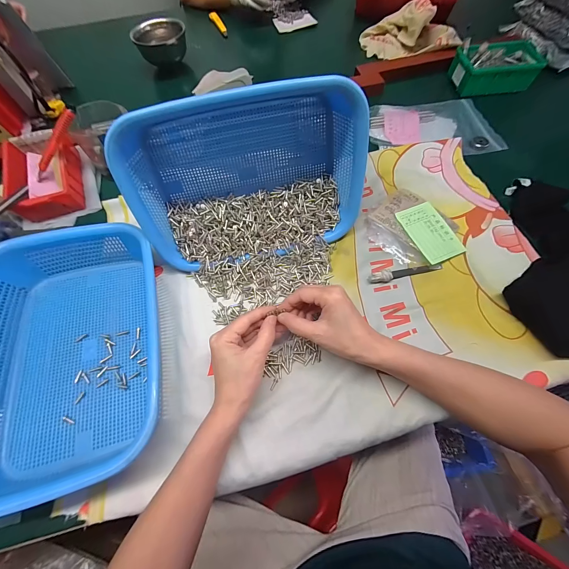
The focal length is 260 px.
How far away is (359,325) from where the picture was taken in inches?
10.70

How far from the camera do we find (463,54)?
1.698ft

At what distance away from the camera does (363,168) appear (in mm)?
325

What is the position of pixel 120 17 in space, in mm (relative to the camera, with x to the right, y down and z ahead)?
(-533, -868, 808)

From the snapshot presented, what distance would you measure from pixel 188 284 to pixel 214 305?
55mm

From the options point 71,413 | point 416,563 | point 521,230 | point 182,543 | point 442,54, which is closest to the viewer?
point 182,543

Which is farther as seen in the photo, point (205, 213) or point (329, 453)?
point (205, 213)

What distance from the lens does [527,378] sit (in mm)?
307

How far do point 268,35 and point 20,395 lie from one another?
1008 mm

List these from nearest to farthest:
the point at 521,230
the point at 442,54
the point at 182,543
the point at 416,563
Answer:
the point at 182,543 < the point at 416,563 < the point at 521,230 < the point at 442,54

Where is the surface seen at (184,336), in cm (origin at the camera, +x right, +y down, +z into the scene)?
(-13.1, 6.7, 33.8)

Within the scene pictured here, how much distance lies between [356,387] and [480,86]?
0.637 meters

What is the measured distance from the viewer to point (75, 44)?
781mm

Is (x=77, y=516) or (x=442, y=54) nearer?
(x=77, y=516)

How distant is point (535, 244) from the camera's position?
0.377 meters

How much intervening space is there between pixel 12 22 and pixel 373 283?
32.88 inches

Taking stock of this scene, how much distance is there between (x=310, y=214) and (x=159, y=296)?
253 mm

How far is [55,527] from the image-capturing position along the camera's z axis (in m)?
0.266

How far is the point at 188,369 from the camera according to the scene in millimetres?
326

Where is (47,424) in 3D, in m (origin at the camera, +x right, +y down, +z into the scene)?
(-0.271, 0.160, 0.296)

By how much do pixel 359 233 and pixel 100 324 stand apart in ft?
1.292

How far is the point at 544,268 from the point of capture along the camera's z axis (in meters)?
0.319

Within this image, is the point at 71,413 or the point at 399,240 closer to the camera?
the point at 71,413
